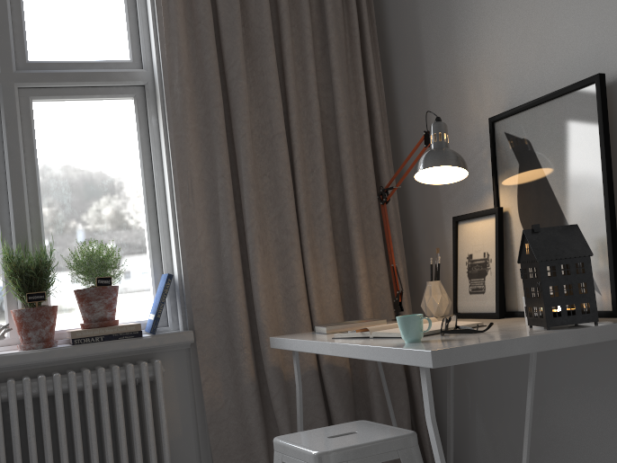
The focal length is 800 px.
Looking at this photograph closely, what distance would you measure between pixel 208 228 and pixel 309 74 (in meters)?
0.71

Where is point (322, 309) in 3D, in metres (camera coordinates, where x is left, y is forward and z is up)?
(-0.05, 2.91, -0.29)

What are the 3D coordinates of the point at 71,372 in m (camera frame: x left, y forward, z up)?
(0.78, 2.59, -0.46)

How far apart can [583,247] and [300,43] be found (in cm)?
154

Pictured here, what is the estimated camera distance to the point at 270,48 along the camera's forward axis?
116 inches

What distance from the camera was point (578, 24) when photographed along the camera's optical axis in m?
2.16

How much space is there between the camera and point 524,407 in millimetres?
2518

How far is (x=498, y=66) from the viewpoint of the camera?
2507mm

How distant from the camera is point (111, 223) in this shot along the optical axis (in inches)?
116

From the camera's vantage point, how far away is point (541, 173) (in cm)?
226

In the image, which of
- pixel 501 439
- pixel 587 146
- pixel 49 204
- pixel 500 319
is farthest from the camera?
pixel 49 204

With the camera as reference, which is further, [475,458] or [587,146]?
[475,458]

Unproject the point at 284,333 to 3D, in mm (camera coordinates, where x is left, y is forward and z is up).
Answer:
(86, 2868, -369)

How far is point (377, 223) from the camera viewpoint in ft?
9.93

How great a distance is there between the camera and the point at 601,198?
204cm

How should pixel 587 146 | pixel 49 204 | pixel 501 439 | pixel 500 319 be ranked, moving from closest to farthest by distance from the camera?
1. pixel 587 146
2. pixel 500 319
3. pixel 501 439
4. pixel 49 204

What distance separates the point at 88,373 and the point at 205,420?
0.47 m

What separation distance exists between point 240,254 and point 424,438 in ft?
3.12

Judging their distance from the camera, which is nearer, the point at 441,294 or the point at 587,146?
the point at 587,146

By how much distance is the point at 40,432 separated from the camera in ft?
8.74

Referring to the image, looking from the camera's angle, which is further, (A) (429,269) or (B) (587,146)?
(A) (429,269)

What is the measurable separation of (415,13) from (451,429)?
1509 mm

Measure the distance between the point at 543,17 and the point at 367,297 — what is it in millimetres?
1147
